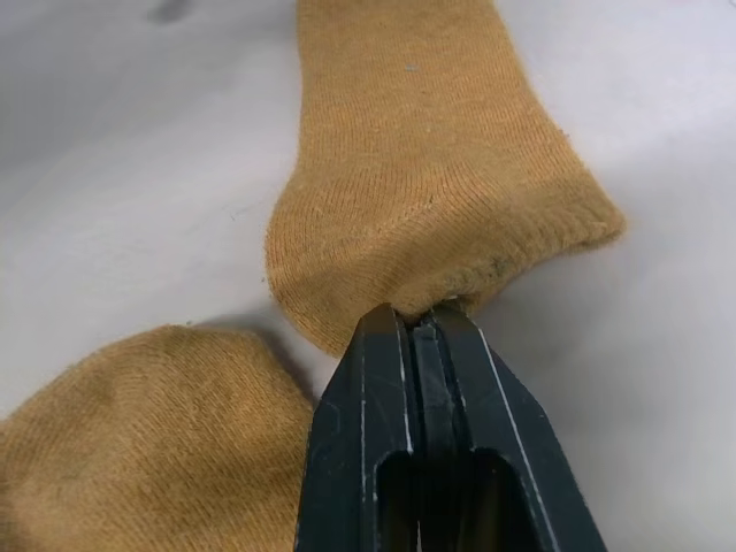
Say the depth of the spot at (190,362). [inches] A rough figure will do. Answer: 4in
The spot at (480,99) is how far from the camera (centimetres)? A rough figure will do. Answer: 12cm
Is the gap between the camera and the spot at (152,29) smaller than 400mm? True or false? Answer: true
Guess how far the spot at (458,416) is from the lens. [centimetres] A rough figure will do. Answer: 6cm
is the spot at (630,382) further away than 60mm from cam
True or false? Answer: true
